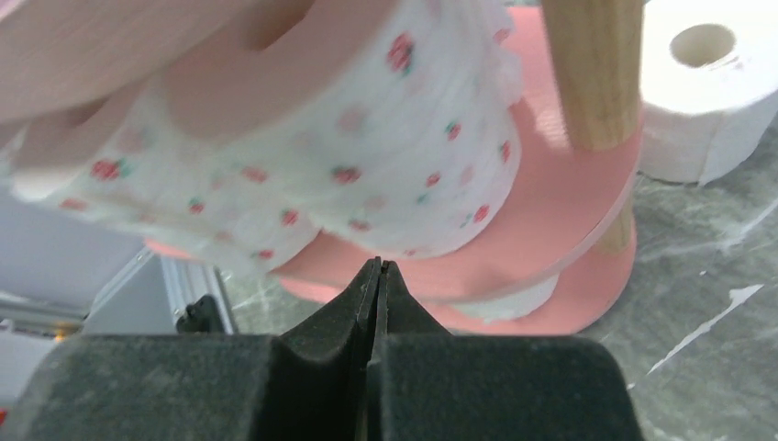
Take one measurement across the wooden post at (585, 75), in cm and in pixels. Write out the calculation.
Actual size ≈ 3.0 cm
Edges: (555, 75), (639, 75)
Size in the image = 639 − 555 = 84 px
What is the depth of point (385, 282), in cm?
11.8
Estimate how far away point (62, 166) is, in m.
0.154
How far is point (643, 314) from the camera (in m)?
0.311
